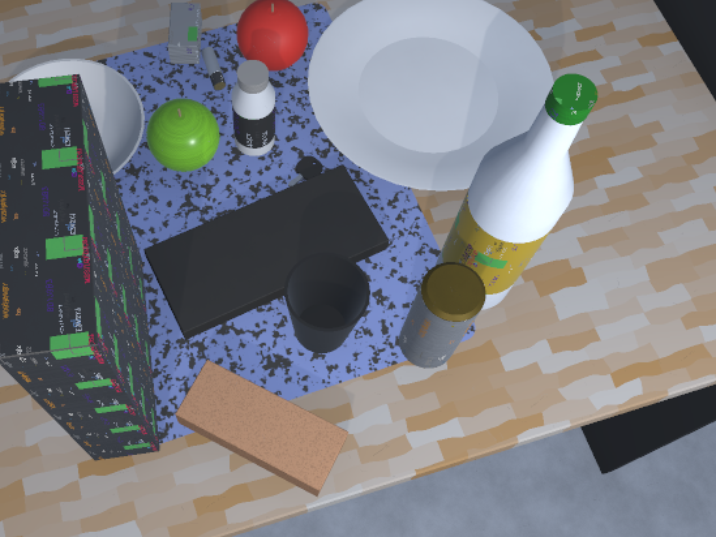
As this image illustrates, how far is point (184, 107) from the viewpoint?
81.0 centimetres

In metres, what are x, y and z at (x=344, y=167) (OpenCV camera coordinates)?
(-0.014, -0.104, 0.852)

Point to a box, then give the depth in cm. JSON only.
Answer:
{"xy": [184, 33], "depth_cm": 89.2}

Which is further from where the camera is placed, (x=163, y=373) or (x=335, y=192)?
(x=335, y=192)

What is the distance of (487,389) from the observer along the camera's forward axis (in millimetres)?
792

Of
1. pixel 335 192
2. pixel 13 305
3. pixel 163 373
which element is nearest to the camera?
pixel 13 305

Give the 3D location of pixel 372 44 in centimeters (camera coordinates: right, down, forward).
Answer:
(1.5, -25.2, 93.9)

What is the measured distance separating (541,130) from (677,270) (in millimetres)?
346

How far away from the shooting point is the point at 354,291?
755 millimetres

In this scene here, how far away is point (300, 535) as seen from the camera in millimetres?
1389

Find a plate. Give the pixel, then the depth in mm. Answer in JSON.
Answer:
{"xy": [425, 85], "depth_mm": 926}

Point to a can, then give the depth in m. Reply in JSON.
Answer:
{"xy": [441, 314], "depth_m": 0.675}

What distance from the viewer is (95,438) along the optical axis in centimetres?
65.5

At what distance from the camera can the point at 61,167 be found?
511 mm

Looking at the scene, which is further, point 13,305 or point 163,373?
point 163,373

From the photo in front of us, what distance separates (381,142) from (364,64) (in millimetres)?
105

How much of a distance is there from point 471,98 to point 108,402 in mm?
542

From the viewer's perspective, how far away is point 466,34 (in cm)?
95.4

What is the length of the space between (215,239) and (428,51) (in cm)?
33.7

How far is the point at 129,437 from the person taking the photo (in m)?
0.670
